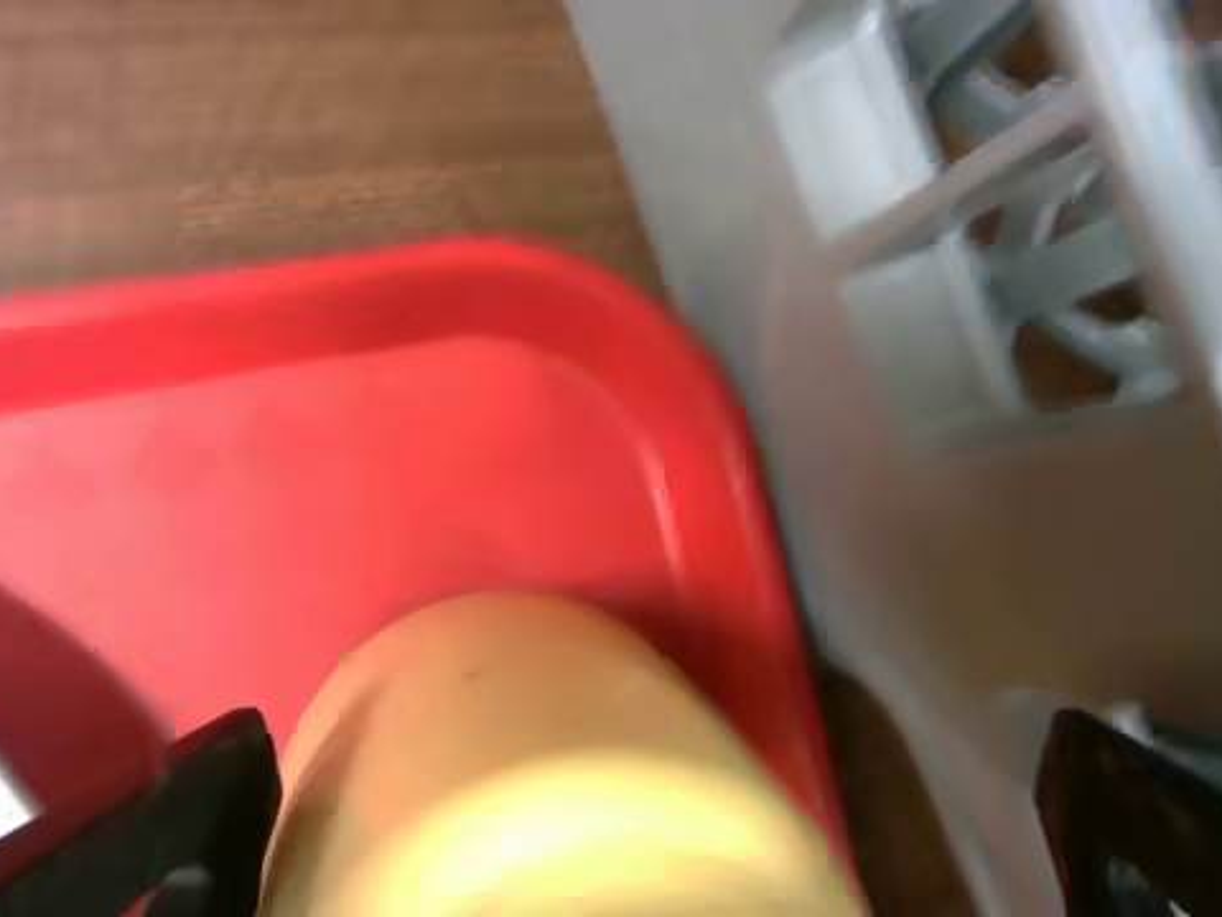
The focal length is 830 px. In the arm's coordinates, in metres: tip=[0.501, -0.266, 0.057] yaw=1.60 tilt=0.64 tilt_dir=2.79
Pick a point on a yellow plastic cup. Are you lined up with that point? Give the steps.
Yellow plastic cup: pixel (528, 750)
Going straight down, the gripper lands at: (658, 752)
Error right in the picture ≈ -0.017 m
Error up in the picture ≈ 0.004 m
Picture right, in the arm's axes = (cos(yaw), sin(yaw)) = (cos(1.60), sin(1.60)) = (-0.029, 1.000)
Picture up, in the arm's axes = (-sin(yaw), cos(yaw)) = (-1.000, -0.029)
Move = error right · picture right + error up · picture up = -0.017 · (-0.029, 1.000) + 0.004 · (-1.000, -0.029) = (-0.004, -0.017) m
New position = tip + move = (0.501, -0.266) + (-0.004, -0.017) = (0.497, -0.283) m
Length of the move = √((-0.004)² + (-0.017)²) = 0.017 m
Lined up (within 0.02 m)? 0.017 < 0.02, so yes
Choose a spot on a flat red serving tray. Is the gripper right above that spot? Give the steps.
Flat red serving tray: pixel (360, 436)
Going straight down, the gripper lands at: (658, 752)
Error right in the picture ≈ -0.040 m
Error up in the picture ≈ 0.043 m
Picture right, in the arm's axes = (cos(yaw), sin(yaw)) = (cos(1.60), sin(1.60)) = (-0.029, 1.000)
Picture up, in the arm's axes = (-sin(yaw), cos(yaw)) = (-1.000, -0.029)
Move = error right · picture right + error up · picture up = -0.040 · (-0.029, 1.000) + 0.043 · (-1.000, -0.029) = (-0.042, -0.041) m
New position = tip + move = (0.501, -0.266) + (-0.042, -0.041) = (0.459, -0.307) m
Length of the move = √((-0.042)² + (-0.041)²) = 0.059 m
Lined up (within 0.02 m)? 0.059 ≥ 0.02, so no
